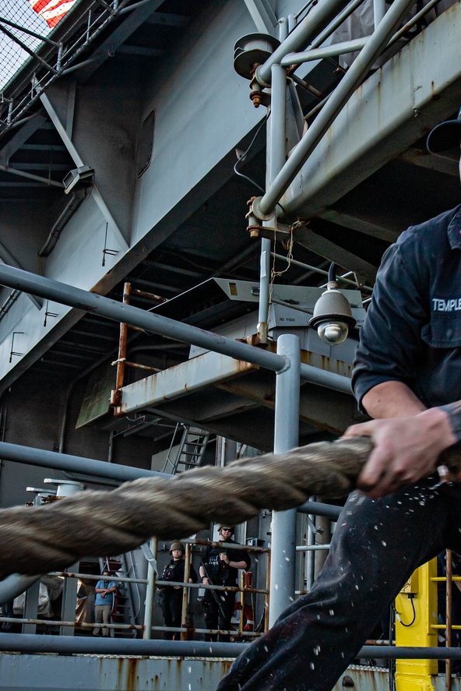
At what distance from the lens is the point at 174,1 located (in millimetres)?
11526

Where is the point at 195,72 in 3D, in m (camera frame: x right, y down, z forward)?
(-0.52, -4.10, 11.47)

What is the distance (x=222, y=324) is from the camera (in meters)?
14.8

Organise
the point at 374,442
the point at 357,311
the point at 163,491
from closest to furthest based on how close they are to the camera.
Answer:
the point at 163,491, the point at 374,442, the point at 357,311

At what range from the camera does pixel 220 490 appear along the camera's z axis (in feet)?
3.35

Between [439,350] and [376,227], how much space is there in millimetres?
3988

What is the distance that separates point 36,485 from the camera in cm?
1876

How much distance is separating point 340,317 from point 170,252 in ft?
23.1

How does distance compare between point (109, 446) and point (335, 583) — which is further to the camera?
point (109, 446)

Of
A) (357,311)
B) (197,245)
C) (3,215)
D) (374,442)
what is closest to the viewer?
(374,442)

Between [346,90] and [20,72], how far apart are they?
11158 millimetres

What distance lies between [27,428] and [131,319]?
1808cm

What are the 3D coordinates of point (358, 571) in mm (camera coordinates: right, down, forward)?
(277, 488, 1590)

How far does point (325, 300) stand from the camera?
22.4 ft

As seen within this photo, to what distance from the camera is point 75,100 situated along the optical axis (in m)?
13.2

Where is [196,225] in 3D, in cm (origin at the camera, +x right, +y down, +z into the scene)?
(-54, -192, 1217)

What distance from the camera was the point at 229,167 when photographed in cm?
1024

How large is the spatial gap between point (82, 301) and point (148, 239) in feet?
33.8

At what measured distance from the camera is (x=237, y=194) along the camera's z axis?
36.8 feet

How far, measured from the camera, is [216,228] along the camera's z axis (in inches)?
485

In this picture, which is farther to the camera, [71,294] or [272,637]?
[71,294]

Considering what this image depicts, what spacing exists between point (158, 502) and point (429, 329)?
1.03m

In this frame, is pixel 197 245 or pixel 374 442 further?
pixel 197 245
